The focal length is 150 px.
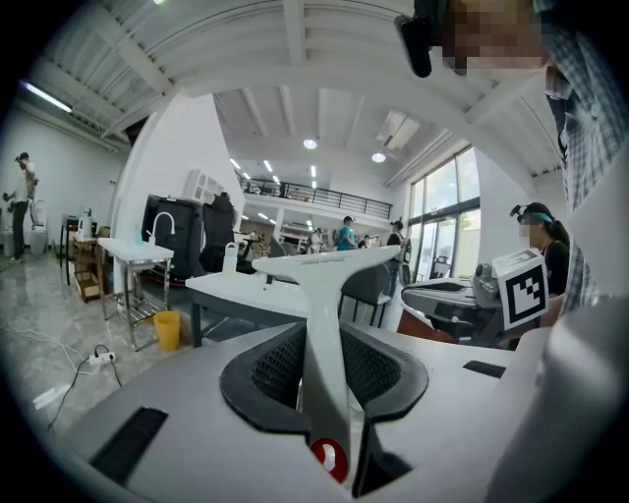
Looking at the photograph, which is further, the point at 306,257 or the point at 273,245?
the point at 273,245

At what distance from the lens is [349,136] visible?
4918 mm

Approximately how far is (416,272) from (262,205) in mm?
6503

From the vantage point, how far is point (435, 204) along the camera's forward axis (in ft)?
12.931

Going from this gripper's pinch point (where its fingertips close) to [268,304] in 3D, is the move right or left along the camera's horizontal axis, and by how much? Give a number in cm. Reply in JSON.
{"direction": "left", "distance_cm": 22.5}

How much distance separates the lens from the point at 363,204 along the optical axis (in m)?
6.280

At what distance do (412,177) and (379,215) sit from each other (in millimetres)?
2117

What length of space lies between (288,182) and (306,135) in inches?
88.50

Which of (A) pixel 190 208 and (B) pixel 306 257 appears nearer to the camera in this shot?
(B) pixel 306 257

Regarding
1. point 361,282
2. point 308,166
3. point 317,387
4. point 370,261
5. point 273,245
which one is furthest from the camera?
point 308,166

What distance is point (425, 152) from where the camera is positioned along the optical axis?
3.574 m

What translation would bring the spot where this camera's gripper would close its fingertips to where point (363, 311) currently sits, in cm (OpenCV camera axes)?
(55.8, 71.5, 160.7)

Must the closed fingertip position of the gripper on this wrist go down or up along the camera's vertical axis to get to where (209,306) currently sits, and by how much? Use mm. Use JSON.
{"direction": "down", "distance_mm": 221}

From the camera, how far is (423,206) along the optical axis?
4599 mm

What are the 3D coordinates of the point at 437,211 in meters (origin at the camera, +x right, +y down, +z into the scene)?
(3.723, -1.190, 3.782)

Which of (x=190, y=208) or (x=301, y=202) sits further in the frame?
(x=301, y=202)

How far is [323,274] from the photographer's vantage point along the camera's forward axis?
107 mm

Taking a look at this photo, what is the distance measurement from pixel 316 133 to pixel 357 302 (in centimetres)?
663.3

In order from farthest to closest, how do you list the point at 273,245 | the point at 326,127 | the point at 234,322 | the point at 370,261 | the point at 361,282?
the point at 326,127
the point at 273,245
the point at 361,282
the point at 234,322
the point at 370,261

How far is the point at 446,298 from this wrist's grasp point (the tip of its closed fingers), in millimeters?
158

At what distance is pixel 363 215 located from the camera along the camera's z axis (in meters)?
6.166

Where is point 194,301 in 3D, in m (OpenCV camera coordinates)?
(-0.629, 0.261, 0.607)

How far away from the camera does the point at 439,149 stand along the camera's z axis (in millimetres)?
3182

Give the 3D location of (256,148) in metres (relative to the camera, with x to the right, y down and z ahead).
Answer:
(-2.717, -4.493, 5.549)

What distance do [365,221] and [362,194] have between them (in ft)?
4.179

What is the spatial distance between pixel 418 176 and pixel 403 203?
1.231 meters

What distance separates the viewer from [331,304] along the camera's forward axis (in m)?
0.097
